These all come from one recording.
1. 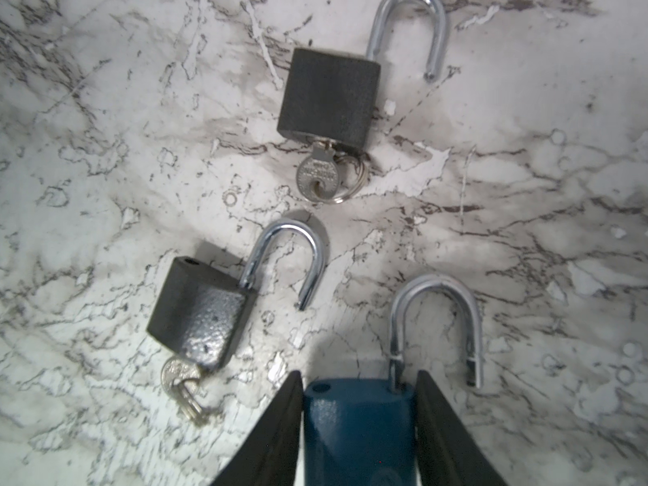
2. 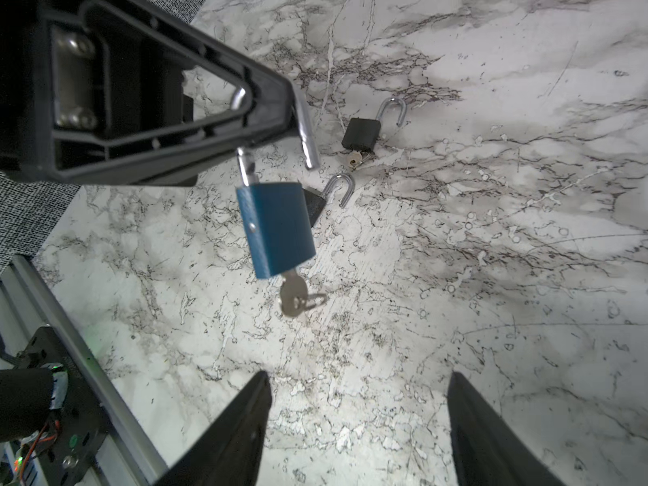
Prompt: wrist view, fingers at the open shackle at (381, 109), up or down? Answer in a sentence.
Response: To point right at the open shackle at (381, 109), the image-frame shift for the gripper is up.

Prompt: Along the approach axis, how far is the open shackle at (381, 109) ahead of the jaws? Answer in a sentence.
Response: The forward distance from the fingertips along the approach axis to the open shackle at (381, 109) is 0.228 m.

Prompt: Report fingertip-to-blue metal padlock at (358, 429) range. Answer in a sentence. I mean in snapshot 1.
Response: The distance separating the blue metal padlock at (358, 429) from the fingertips is 0.014 m.

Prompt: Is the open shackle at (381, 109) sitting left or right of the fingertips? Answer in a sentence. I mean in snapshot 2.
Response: Relative to the gripper, the open shackle at (381, 109) is on the right.

